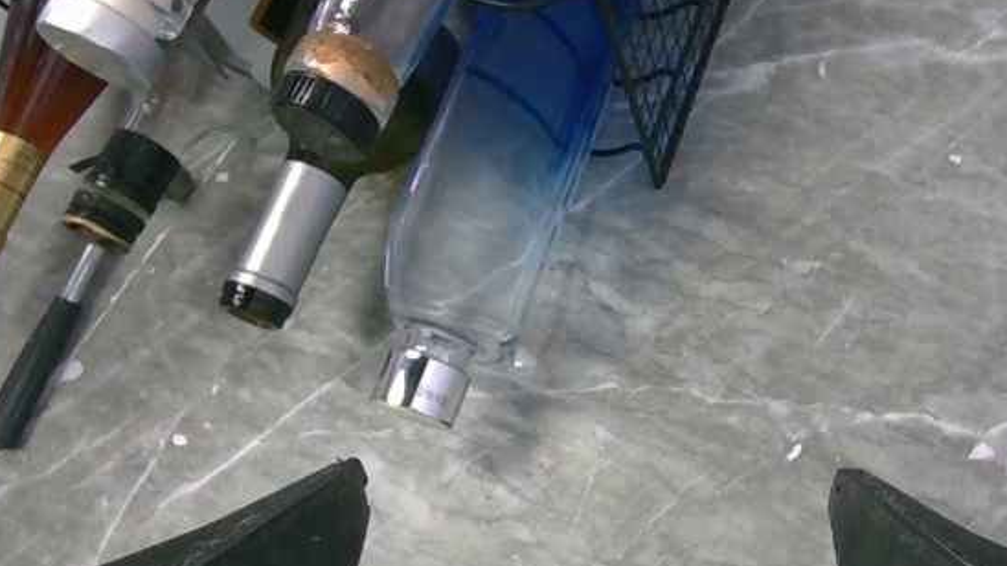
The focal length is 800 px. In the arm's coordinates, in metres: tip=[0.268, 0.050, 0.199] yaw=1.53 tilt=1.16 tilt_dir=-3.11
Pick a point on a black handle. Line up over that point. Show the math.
Black handle: pixel (6, 423)
Going straight down, the gripper lands at: (689, 559)
Offset right in the picture ~ -0.337 m
Offset up in the picture ~ 0.068 m
Picture right, in the arm's axes = (cos(yaw), sin(yaw)) = (cos(1.53), sin(1.53)) = (0.041, 0.999)
Picture up, in the arm's axes = (-sin(yaw), cos(yaw)) = (-0.999, 0.041)
Move = offset right * picture right + offset up * picture up = -0.337 * (0.041, 0.999) + 0.068 * (-0.999, 0.041) = (-0.082, -0.334) m
New position = tip + move = (0.268, 0.050) + (-0.082, -0.334) = (0.186, -0.284) m
Distance to move = sqrt((-0.082)**2 + (-0.334)**2) = 0.344 m
Lined up to begin with (within 0.02 m)? 0.344 >= 0.02, so no
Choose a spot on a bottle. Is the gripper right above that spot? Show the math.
Bottle: pixel (498, 166)
Going straight down, the gripper lands at: (689, 559)
Offset right in the picture ~ -0.066 m
Offset up in the picture ~ 0.149 m
Picture right, in the arm's axes = (cos(yaw), sin(yaw)) = (cos(1.53), sin(1.53)) = (0.041, 0.999)
Picture up, in the arm's axes = (-sin(yaw), cos(yaw)) = (-0.999, 0.041)
Move = offset right * picture right + offset up * picture up = -0.066 * (0.041, 0.999) + 0.149 * (-0.999, 0.041) = (-0.152, -0.060) m
New position = tip + move = (0.268, 0.050) + (-0.152, -0.060) = (0.116, -0.010) m
Distance to move = sqrt((-0.152)**2 + (-0.060)**2) = 0.163 m
Lined up (within 0.02 m)? 0.163 >= 0.02, so no
